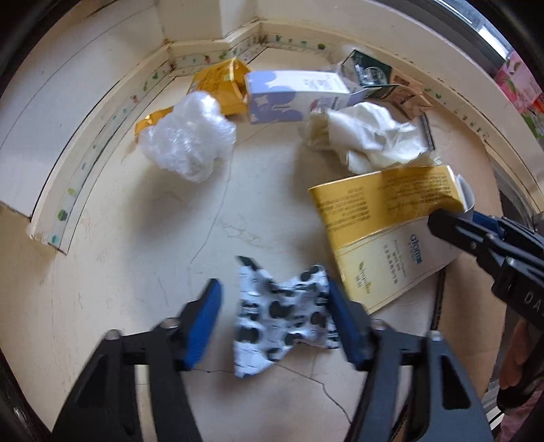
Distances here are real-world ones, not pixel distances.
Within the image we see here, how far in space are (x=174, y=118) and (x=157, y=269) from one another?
0.328 feet

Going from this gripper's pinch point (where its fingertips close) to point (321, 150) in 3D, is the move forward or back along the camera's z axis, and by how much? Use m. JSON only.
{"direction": "forward", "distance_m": 0.028}

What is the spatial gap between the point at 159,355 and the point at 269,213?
10.7 cm

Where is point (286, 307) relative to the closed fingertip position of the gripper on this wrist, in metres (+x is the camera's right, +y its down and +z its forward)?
(0.009, 0.006, -0.027)

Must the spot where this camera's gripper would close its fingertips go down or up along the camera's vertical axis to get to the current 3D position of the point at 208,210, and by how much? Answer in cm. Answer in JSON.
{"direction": "up", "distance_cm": 4.8}

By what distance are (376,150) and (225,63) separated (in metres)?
0.14

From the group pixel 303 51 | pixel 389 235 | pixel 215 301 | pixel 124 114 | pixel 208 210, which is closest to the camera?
pixel 215 301

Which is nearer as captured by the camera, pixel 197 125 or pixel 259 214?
pixel 197 125

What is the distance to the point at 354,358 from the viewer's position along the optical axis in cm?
6.3

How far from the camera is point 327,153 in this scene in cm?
15.8

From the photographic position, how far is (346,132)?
12.1 centimetres

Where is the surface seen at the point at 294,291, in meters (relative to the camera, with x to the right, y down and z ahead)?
(0.013, 0.032, 0.106)

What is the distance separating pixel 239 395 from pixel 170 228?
123 millimetres

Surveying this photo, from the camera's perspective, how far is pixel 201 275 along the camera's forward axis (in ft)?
0.41

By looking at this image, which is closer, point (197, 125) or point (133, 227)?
point (197, 125)

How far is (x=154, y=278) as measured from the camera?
0.12 meters

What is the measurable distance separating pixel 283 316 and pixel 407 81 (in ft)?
0.89

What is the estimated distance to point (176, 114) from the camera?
0.364 ft

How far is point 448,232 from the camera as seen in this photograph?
0.320ft

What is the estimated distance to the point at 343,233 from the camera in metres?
0.12

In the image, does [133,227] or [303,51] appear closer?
[133,227]

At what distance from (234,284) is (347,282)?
68 mm

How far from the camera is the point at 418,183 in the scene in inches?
4.69

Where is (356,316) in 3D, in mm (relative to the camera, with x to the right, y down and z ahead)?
(37, 37, 79)

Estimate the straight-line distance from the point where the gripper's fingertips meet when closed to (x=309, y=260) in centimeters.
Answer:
2.9

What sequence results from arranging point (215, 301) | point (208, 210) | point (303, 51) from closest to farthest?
point (215, 301), point (208, 210), point (303, 51)

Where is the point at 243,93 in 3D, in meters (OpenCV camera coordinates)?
(-0.021, -0.107, 0.139)
